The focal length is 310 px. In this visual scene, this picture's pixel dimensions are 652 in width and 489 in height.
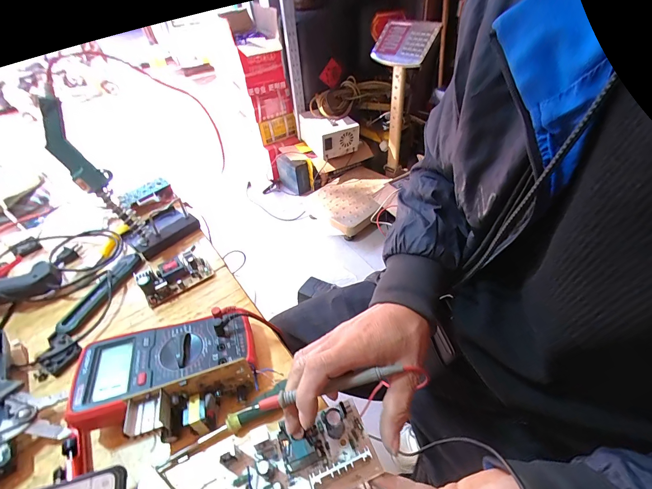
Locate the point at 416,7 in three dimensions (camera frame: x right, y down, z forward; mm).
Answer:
(518, -1356, 1747)

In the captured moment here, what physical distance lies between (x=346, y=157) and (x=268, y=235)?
1.735 feet

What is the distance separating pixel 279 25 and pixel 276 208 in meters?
0.915

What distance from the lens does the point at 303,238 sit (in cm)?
140.7

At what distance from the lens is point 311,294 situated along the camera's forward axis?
40.19 inches

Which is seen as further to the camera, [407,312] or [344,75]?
[344,75]

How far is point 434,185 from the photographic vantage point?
1.235 feet

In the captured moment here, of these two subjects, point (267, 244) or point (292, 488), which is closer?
point (292, 488)

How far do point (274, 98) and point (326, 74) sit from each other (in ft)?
0.908

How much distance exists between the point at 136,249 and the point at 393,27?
3.850ft

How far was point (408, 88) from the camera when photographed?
1.564 m

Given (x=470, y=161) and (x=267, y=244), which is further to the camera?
(x=267, y=244)

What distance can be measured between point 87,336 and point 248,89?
3.928 feet

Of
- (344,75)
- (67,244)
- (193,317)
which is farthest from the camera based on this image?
(344,75)

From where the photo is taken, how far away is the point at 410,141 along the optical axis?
5.056 feet

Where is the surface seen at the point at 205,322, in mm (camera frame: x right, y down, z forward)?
(-146, 94, 370)

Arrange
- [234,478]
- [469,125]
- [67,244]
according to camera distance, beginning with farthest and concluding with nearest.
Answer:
[67,244] → [234,478] → [469,125]

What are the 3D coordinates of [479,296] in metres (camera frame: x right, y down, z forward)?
(0.166, 0.057, 0.332)

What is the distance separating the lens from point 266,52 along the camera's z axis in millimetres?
1191

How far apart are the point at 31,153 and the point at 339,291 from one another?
44.23 inches

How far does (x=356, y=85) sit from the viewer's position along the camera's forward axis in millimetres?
1438

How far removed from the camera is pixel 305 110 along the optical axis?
1.509 meters

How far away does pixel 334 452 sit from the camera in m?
0.297
